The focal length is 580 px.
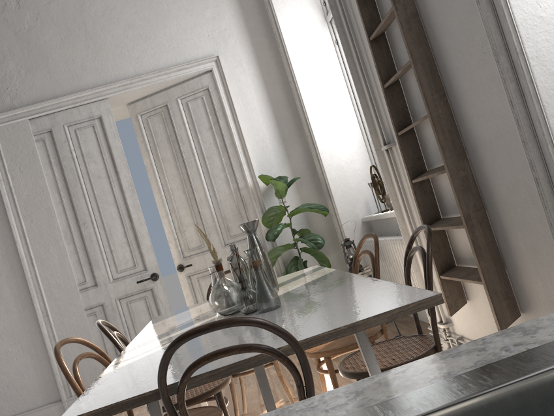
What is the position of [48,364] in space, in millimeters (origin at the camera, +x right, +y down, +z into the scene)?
(-2170, 1489, 5535)

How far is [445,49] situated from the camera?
2.43 metres

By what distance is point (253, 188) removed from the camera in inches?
229

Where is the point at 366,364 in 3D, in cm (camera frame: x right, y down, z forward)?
(31, 54, 201)

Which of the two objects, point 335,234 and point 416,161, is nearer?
point 416,161

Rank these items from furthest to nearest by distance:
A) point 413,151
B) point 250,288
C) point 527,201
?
point 413,151, point 250,288, point 527,201

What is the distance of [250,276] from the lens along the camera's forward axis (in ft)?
8.79

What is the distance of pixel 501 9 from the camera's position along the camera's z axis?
1933 mm

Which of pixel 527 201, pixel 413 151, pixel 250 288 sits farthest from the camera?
pixel 413 151

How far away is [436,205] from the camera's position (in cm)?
300

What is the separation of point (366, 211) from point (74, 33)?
11.1 ft

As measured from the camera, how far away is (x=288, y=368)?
1503 millimetres

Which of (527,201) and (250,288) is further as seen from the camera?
(250,288)

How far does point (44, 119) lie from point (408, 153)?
405 cm

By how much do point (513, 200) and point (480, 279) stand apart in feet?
1.47

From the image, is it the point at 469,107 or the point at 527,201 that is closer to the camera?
the point at 527,201

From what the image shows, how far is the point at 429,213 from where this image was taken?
9.82 feet

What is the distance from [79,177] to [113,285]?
1103 millimetres

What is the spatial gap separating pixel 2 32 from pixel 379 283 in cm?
507

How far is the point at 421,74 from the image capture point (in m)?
2.53

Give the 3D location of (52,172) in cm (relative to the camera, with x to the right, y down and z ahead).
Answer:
(-220, -34, 569)

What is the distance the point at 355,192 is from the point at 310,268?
6.39ft

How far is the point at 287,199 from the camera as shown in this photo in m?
5.85
